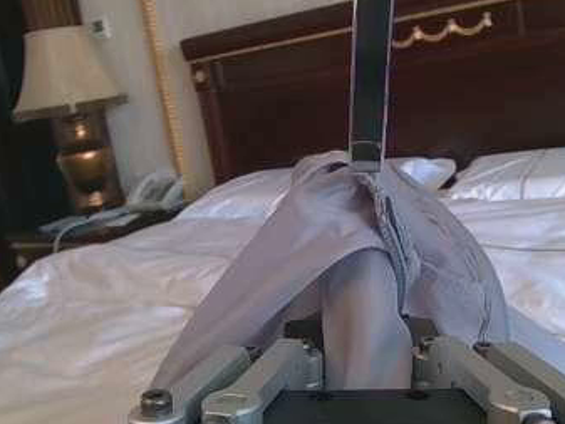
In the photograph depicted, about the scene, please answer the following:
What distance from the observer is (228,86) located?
8.000 ft

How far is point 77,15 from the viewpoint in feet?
9.312

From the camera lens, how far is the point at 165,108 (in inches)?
105.99

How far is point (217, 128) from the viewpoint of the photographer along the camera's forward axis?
2501 millimetres

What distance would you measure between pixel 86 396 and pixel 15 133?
9.888 feet

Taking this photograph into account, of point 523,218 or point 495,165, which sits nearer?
point 523,218

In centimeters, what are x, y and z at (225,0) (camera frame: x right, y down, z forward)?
(-20.7, -77.5, 240.3)

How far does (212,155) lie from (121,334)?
4.502 feet

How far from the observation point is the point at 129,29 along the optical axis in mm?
2694

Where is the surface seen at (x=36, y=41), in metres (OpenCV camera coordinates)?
(-0.936, -0.653, 2.538)

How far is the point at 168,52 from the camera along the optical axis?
262.2 cm

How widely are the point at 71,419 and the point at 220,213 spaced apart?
3.819 feet

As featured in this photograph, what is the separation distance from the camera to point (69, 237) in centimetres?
237.1

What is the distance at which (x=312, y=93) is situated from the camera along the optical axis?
88.60 inches

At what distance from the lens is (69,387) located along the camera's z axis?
1073 millimetres

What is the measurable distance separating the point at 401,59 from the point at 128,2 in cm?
122.9

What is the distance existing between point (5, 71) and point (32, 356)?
2825 mm

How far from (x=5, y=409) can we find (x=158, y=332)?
0.281 metres

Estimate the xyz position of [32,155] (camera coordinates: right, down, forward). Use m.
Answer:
(-1.392, -0.322, 3.763)
